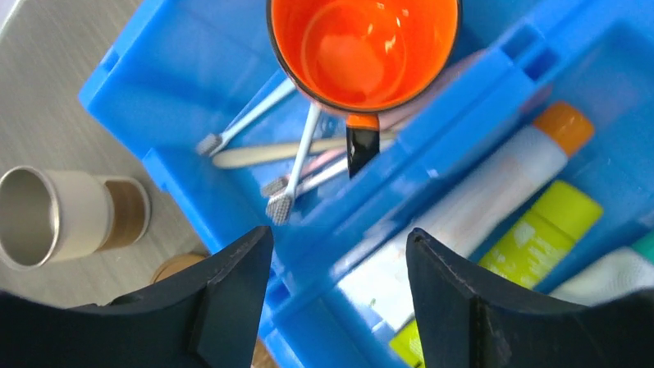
The approach-axis offset between the TCP and the blue bin at pixel (592,47) is 1.4 inches.
Seen from the wrist camera, the blue bin at pixel (592,47) is offset from the fingertips by 3.5 inches right.
